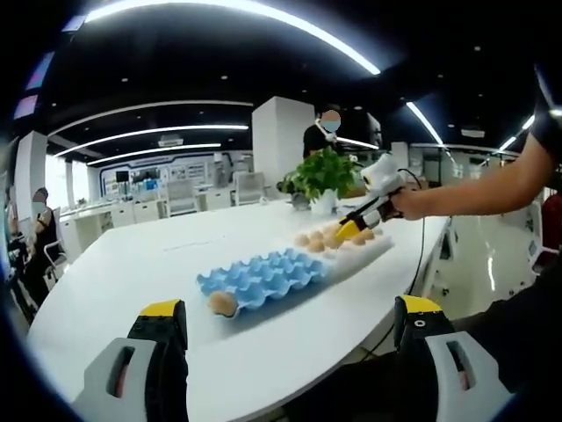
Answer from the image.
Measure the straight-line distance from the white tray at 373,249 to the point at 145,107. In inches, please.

174.8 inches

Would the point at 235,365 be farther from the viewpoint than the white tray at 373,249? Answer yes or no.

no

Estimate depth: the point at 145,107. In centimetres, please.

252.9 centimetres

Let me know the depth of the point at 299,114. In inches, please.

137.2 inches

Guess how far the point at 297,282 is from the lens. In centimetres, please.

30.9 centimetres

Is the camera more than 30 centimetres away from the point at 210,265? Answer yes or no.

yes

